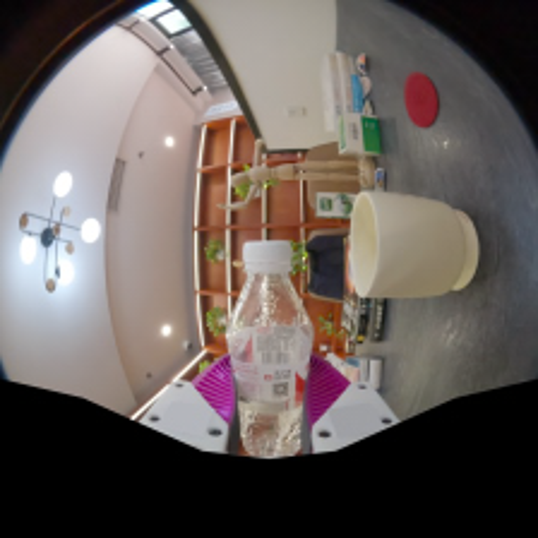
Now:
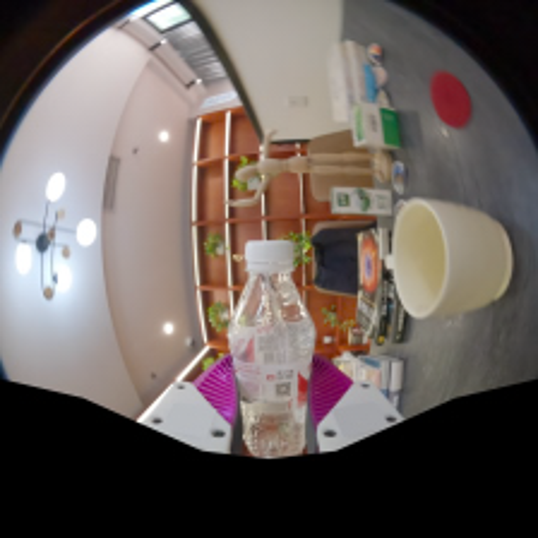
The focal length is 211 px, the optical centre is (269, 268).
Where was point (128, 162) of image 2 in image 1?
[133, 165]
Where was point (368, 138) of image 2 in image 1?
[349, 145]
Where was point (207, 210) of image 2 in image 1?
[209, 216]
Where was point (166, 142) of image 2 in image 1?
[172, 148]
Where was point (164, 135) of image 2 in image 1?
[169, 140]
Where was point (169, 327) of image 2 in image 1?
[167, 330]
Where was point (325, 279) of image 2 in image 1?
[318, 285]
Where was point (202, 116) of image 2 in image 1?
[208, 123]
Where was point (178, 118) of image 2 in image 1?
[184, 124]
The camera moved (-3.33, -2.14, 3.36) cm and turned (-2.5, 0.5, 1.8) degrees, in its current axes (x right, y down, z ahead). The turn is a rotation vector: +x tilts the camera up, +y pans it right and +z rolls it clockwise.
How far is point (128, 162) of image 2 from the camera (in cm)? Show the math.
Match in image 1: (133, 165)
Lens distortion: too large to triangulate
Estimated depth: about 142.0 cm
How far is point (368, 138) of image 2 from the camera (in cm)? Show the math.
Match in image 1: (349, 145)
Lens distortion: too large to triangulate
Estimated depth: about 28.1 cm
